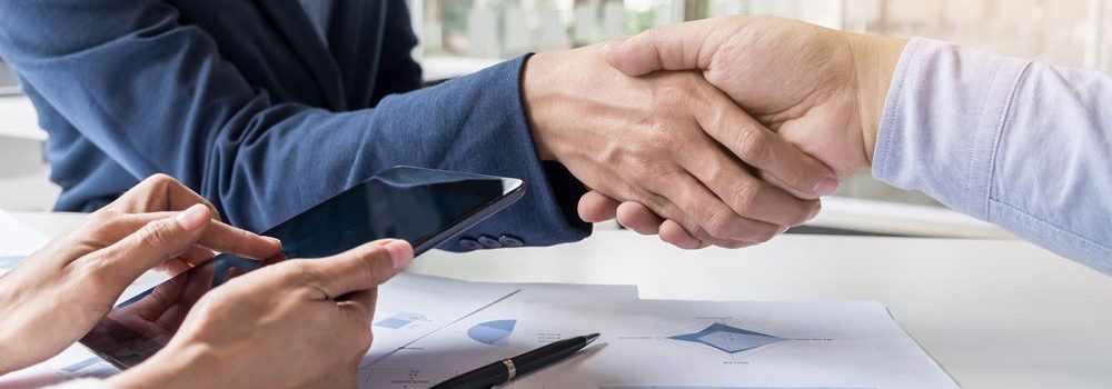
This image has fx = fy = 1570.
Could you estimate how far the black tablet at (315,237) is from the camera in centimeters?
79.2
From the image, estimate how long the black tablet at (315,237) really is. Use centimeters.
23.0
